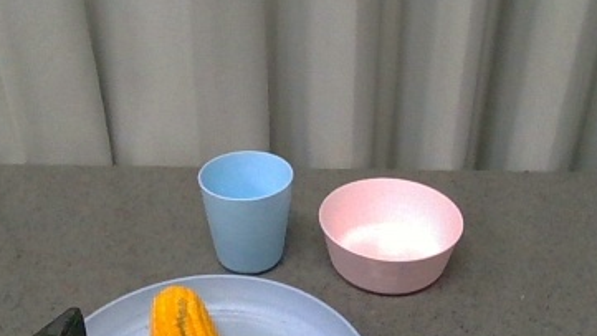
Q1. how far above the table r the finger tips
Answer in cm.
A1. 28.3

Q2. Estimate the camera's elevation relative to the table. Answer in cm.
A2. 35.3

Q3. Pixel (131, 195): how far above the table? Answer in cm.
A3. 0.0

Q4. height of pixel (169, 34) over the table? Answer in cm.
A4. 15.1

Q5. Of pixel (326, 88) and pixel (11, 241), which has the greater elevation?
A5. pixel (326, 88)

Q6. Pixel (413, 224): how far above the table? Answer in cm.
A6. 1.6

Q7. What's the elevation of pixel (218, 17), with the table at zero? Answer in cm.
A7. 17.0

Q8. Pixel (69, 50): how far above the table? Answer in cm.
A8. 13.7

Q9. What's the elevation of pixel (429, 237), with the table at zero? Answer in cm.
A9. 1.7

